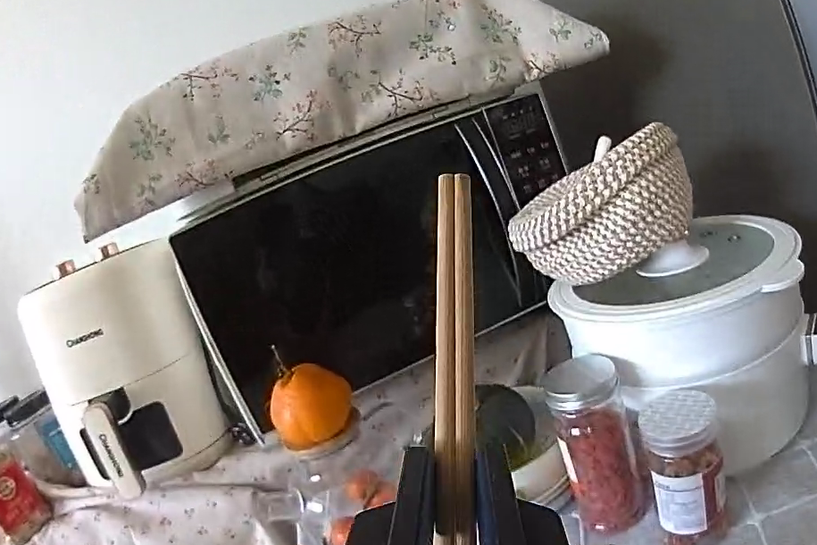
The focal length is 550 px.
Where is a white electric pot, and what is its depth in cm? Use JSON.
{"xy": [710, 316], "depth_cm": 36.5}
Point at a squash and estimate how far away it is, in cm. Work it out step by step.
Position in the image: (308, 405)
Opposite edges: (302, 450), (316, 365)
Size in the image = sqrt((316 - 302)^2 + (450 - 365)^2) = 86 px
Actual size ≈ 8.0 cm
Depth = focal length * actual size / size in the image = 550 * 8.0 / 86 = 51.2 cm
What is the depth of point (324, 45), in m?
0.496
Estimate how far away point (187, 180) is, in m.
0.462
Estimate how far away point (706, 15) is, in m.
0.512
